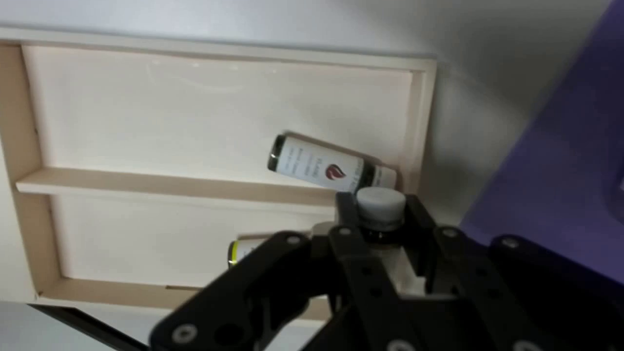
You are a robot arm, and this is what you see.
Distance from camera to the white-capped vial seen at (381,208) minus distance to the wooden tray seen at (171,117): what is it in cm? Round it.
-8 centimetres

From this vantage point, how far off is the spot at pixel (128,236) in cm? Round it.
26 centimetres

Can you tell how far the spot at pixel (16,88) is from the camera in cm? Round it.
22 centimetres

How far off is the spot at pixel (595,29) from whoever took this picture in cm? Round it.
21 centimetres

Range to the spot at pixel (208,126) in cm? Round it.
23 centimetres

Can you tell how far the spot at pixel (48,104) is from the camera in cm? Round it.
23 centimetres

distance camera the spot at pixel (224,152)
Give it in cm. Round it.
24 centimetres

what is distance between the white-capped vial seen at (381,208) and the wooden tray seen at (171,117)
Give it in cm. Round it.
16 centimetres

